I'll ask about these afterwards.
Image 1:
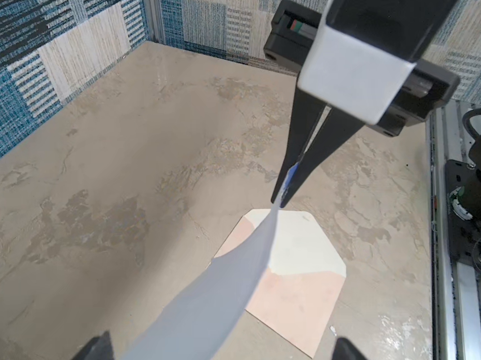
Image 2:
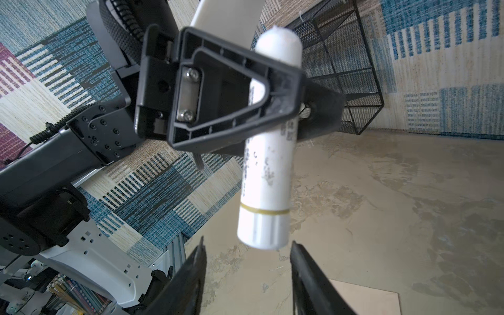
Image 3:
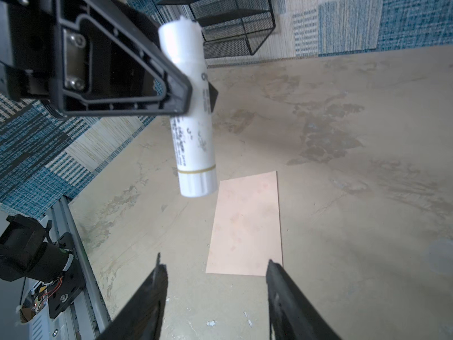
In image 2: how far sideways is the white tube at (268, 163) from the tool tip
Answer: 0.010m to the right
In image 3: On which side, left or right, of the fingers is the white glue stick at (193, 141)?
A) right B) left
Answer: B
